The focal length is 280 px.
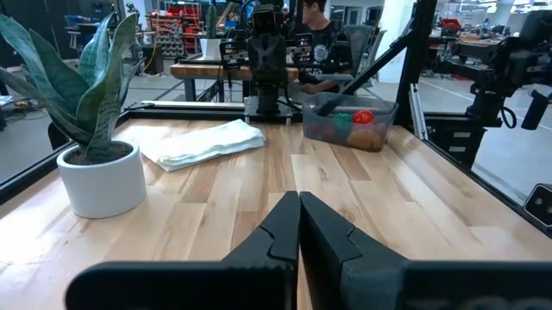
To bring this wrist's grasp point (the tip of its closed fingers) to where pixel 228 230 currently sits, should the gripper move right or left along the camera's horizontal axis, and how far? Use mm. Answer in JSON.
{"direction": "left", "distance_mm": 73}

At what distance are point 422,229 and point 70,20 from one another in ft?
24.078

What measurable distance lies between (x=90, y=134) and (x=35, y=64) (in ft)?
0.304

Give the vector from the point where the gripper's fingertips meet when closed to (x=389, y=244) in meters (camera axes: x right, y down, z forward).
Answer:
(0.126, 0.087, 0.229)

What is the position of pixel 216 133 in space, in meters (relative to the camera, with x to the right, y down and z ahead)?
(-0.133, -0.053, 0.611)

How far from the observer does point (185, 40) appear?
633.2cm

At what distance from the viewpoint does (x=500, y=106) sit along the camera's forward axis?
28.97 inches

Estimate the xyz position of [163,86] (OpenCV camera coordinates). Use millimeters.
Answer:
(-2198, -1366, 5357)

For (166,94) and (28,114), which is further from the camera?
(166,94)

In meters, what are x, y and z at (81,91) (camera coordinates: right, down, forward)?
(-0.232, -0.078, 0.327)

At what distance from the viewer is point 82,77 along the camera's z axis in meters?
0.325

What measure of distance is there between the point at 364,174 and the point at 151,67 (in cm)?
711.0

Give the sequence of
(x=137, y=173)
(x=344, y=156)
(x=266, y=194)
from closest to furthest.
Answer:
1. (x=137, y=173)
2. (x=266, y=194)
3. (x=344, y=156)

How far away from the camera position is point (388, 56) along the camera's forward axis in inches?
26.63

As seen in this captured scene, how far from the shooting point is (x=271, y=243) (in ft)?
0.214

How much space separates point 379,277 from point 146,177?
1.574ft

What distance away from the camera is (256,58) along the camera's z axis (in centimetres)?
63.9

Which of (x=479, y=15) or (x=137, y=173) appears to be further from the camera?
(x=479, y=15)

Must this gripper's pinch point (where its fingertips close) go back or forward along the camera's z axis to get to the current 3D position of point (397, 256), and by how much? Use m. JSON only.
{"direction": "back", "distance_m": 0.049}

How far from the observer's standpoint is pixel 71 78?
32.0 centimetres

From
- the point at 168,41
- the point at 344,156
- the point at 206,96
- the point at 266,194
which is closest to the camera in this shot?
the point at 266,194

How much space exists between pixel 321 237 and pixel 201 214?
0.333 m

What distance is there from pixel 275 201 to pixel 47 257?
0.908 ft

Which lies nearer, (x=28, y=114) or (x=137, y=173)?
(x=137, y=173)

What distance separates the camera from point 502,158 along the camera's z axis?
2.717 m

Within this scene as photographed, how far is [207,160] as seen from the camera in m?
0.525

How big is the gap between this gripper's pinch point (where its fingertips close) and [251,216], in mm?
283
